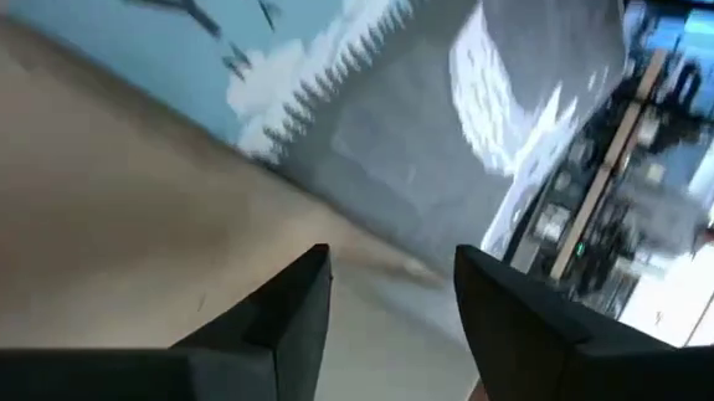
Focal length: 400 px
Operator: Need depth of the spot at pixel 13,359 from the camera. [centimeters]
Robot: Approximately 3.4 cm
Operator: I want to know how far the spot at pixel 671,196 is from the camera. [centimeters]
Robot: Approximately 218.1 cm
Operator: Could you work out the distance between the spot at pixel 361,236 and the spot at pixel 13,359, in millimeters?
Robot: Approximately 109 mm
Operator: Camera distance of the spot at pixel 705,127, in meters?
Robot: Approximately 2.101 m
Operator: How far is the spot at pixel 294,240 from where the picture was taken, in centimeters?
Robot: Approximately 10.8 cm
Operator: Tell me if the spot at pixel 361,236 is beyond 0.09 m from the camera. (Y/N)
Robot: Y
